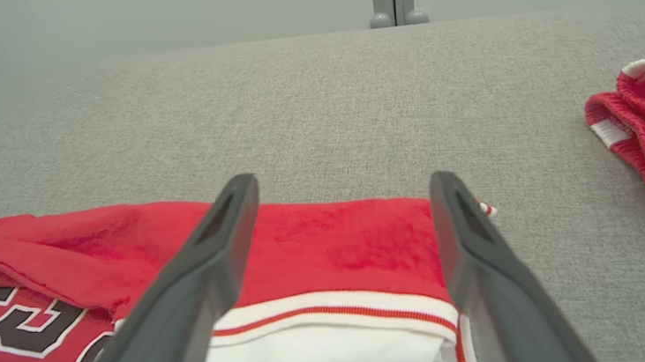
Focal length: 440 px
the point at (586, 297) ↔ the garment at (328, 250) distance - 0.122 m.
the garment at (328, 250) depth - 0.224 m.
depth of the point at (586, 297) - 0.203 m.
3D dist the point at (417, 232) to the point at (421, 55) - 0.227 m.
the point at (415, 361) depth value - 0.181 m.
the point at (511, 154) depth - 0.270 m.
